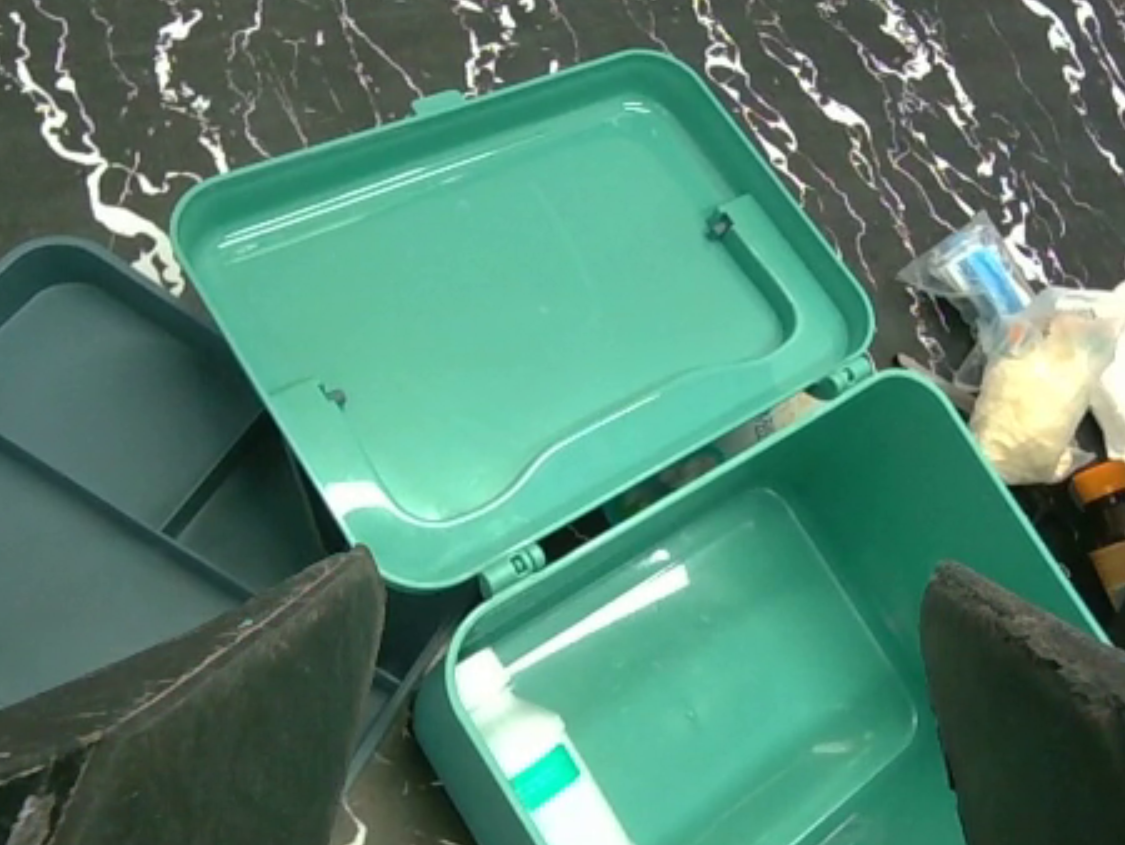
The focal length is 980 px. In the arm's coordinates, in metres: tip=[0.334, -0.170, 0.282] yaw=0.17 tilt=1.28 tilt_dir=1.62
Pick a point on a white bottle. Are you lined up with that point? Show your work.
White bottle: pixel (551, 778)
Going straight down, the gripper lands at: (453, 712)
Offset right in the picture ≈ 0.049 m
Offset up in the picture ≈ -0.012 m
Picture right, in the arm's axes = (cos(yaw), sin(yaw)) = (cos(0.17), sin(0.17)) = (0.986, 0.169)
Picture up, in the arm's axes = (-sin(yaw), cos(yaw)) = (-0.169, 0.986)
Move = offset right × picture right + offset up × picture up = 0.049 × (0.986, 0.169) + (-0.012) × (-0.169, 0.986) = (0.050, -0.004) m
Target = tip + move = (0.334, -0.170) + (0.050, -0.004) = (0.384, -0.174) m
Distance to move = √(0.050² + (-0.004)²) = 0.050 m
Lined up (within 0.02 m)? 0.050 ≥ 0.02, so no
